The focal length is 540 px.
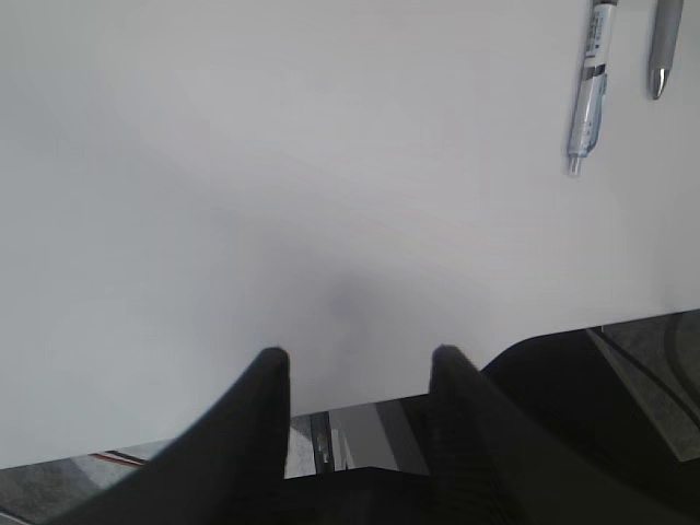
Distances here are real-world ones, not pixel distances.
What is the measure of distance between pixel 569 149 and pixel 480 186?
0.162ft

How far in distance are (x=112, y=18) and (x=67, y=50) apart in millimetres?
26

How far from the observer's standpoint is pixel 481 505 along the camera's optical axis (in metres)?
0.08

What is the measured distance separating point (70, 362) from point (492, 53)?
0.27 metres

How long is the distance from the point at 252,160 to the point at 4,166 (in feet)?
0.38

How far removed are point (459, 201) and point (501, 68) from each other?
0.07m

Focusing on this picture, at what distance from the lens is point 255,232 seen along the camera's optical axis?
0.28m

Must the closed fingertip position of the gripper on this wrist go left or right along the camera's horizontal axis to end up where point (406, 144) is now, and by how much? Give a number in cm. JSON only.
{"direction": "right", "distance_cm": 2.7}

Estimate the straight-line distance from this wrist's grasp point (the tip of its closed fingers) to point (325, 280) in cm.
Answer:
17.2

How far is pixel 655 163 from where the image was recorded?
0.981 ft

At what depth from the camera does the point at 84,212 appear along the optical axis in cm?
27.0

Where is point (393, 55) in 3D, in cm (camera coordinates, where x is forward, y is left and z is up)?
(27.0, -2.1, 9.5)

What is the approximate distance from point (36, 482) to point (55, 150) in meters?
1.09

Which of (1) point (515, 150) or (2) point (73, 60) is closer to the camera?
(2) point (73, 60)

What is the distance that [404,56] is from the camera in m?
0.27

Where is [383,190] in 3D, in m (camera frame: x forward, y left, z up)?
(0.284, -0.017, 0.029)

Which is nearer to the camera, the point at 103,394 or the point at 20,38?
the point at 20,38

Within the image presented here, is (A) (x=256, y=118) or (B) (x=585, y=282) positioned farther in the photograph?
(B) (x=585, y=282)

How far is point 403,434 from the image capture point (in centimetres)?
66.2

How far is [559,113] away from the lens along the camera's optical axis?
286 mm

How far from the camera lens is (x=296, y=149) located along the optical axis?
0.900ft

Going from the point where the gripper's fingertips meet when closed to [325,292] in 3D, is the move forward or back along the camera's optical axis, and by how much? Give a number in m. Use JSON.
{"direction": "forward", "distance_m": 0.172}

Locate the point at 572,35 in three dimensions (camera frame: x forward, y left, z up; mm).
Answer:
(278, -113, 107)

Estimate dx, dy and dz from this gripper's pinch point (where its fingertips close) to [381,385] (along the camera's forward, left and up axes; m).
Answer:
(0.189, -0.015, -0.049)

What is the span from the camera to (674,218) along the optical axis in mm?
307
